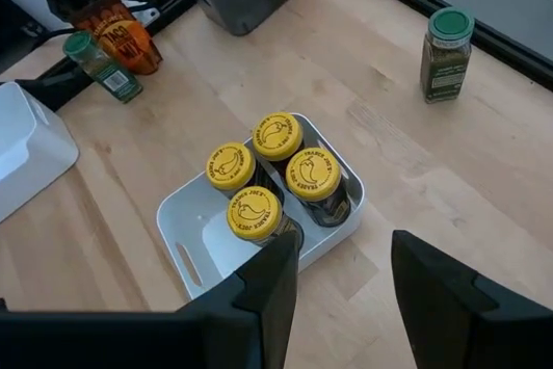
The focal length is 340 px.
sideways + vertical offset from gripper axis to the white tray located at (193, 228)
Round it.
Aligning the claw with the white tray located at (193, 228) in the end effector's frame takes 16 cm to the left and 14 cm down.
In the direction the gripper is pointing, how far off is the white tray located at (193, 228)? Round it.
27 cm more.
